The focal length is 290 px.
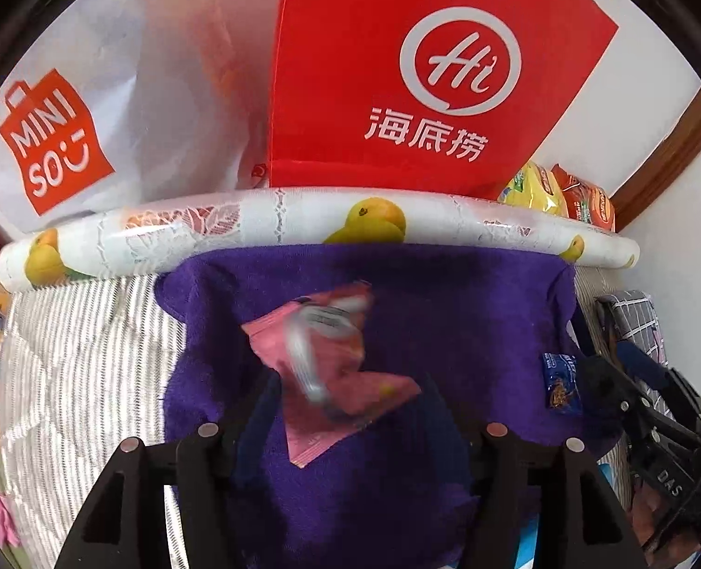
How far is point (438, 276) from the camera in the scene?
214 millimetres

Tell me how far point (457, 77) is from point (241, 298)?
0.20 metres

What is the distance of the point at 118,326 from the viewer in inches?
6.09

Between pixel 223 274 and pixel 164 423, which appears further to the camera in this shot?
pixel 223 274

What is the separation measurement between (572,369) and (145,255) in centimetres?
35.2

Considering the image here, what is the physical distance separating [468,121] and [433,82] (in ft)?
0.14

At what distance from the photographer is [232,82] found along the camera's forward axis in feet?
0.49

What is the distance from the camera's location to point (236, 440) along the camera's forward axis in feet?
0.22

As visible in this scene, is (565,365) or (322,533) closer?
(322,533)

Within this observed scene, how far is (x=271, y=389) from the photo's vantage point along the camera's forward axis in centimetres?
9.7

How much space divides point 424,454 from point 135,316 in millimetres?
221

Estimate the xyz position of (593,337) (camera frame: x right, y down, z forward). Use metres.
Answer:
(0.305, 0.061, 0.257)

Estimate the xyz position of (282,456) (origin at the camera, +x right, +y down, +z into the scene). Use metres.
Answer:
(-0.039, 0.098, 0.139)

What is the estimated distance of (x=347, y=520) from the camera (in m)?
0.13

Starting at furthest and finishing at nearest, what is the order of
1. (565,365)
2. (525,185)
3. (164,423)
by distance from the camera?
(525,185)
(565,365)
(164,423)

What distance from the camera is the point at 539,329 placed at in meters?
0.23

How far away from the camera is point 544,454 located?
5.9 cm
